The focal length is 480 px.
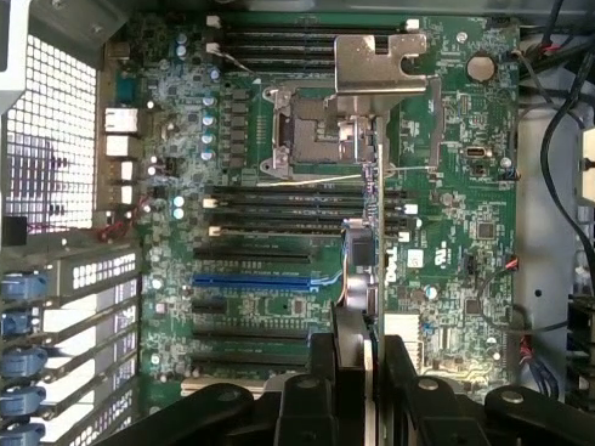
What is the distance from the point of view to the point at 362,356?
0.433 ft

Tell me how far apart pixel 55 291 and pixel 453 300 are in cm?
26.5

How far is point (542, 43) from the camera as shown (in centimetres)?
32.2

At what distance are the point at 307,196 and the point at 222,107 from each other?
0.09 m

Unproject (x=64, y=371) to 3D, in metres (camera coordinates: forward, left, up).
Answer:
(0.281, 0.132, -0.084)

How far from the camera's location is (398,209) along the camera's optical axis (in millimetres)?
350

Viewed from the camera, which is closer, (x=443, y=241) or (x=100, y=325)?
(x=100, y=325)

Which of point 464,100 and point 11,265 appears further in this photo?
point 464,100

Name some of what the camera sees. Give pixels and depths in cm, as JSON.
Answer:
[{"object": "motherboard", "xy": [262, 320], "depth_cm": 37.0}, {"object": "gpu", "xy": [361, 263], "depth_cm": 14.6}]

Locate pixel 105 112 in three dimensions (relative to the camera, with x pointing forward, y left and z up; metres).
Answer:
(0.344, 0.137, 0.079)

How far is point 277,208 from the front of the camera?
0.36 meters

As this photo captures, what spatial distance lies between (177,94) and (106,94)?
0.168ft

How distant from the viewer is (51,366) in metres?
0.27

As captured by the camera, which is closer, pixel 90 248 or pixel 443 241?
pixel 90 248

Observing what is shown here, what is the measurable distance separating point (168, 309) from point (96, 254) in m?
0.09

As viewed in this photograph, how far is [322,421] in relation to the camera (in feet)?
0.30

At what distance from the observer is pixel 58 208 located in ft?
0.98

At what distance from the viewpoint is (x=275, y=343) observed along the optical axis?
0.37 metres
